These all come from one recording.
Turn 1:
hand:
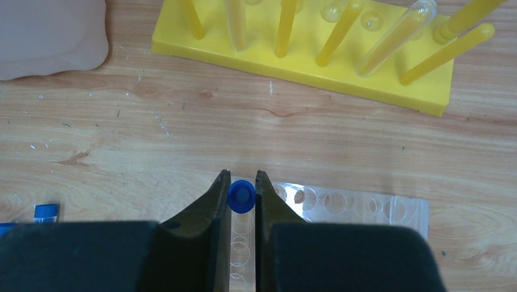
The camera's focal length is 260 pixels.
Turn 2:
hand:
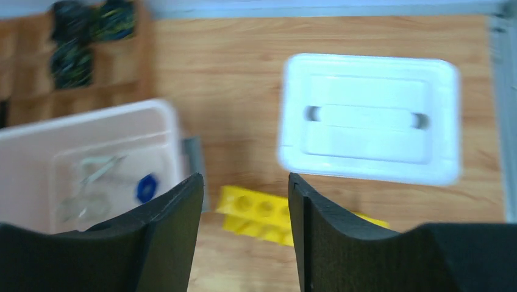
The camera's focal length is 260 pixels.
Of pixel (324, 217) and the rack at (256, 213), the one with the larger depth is the rack at (256, 213).
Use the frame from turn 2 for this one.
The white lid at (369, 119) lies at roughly 18.0 inches from the camera.
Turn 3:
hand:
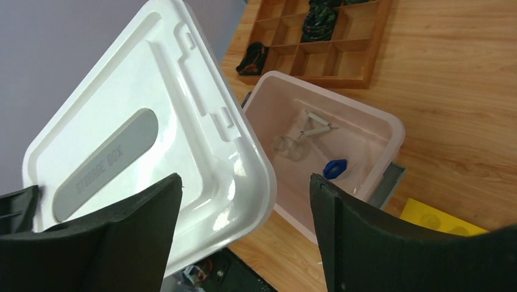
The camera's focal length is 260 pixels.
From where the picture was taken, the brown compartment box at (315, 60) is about 25.0 inches away.
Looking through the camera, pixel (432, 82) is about 18.6 inches away.
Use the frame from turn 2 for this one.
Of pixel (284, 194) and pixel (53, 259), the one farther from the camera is pixel (284, 194).
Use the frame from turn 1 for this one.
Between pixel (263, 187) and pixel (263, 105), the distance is 4.2 inches.
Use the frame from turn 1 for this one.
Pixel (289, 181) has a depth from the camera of 7.8 inches.
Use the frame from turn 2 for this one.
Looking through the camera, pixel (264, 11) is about 20.4 inches away.
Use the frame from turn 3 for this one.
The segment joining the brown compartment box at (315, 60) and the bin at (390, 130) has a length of 12.9 inches.
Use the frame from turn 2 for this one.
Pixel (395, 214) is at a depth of 16.9 inches.
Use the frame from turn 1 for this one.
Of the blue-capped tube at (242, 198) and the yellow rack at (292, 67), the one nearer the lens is the blue-capped tube.
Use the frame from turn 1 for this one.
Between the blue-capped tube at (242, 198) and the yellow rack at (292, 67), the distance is 4.7 inches.
